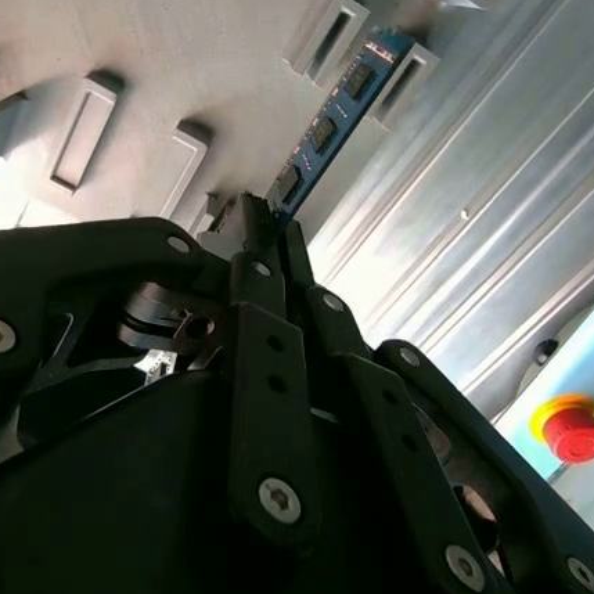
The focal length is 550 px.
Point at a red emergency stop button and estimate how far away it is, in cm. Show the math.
Position in the image: (576, 438)
Opposite edges: (555, 412), (593, 458)
Size in the image = √((593 − 555)² + (458 − 412)²) = 60 px
Physical size ≈ 3.0 cm
Depth = focal length × physical size ÷ size in the image = 550 × 3.0 ÷ 60 = 27.5 cm
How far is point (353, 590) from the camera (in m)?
0.066
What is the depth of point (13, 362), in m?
0.072
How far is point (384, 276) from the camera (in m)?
0.307
